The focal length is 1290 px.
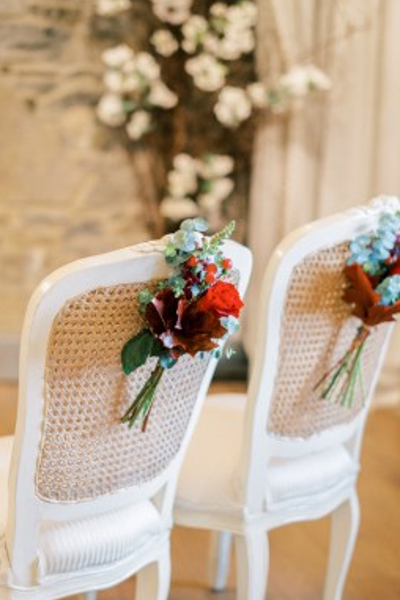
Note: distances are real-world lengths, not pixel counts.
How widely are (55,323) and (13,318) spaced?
289 cm

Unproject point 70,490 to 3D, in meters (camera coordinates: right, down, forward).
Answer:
(-0.24, 0.35, 2.32)

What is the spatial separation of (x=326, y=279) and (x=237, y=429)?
0.52m

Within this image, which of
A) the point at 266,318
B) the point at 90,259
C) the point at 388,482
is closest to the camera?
the point at 90,259

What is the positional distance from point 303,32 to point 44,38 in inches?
37.3

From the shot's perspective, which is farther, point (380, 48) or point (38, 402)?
point (380, 48)

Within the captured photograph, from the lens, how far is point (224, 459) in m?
2.79

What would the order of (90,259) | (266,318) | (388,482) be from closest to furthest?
(90,259) → (266,318) → (388,482)

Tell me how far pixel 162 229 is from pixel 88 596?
7.39 ft

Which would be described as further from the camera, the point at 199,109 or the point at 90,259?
the point at 199,109

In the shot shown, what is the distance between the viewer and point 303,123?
477cm

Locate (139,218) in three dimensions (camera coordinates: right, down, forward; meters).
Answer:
(-0.24, -0.32, 5.02)

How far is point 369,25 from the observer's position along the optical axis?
4721mm

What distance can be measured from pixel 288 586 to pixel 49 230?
2.04 m

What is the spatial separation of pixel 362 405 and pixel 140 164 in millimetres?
2260

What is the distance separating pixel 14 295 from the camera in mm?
4960

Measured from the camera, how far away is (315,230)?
2545 mm

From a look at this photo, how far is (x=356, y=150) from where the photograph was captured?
15.7 feet

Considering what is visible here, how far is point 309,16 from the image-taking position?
15.4 feet

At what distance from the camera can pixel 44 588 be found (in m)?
2.36

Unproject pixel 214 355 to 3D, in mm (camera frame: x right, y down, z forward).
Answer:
(28, 103, 2410)

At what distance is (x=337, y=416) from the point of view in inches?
112

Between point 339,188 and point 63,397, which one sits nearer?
point 63,397
